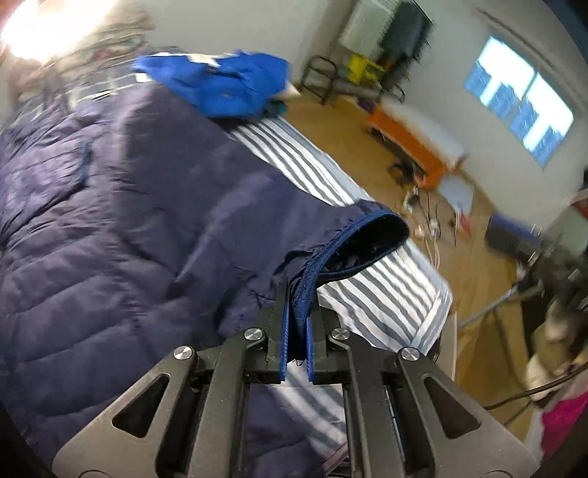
- Point (374, 135) — depth (centimetres)?
- 166.9 cm
- distance from camera to point (475, 222) (centimetres)?
- 154.0 cm
- Is point (429, 289) further back in the scene than point (337, 409)?
- Yes
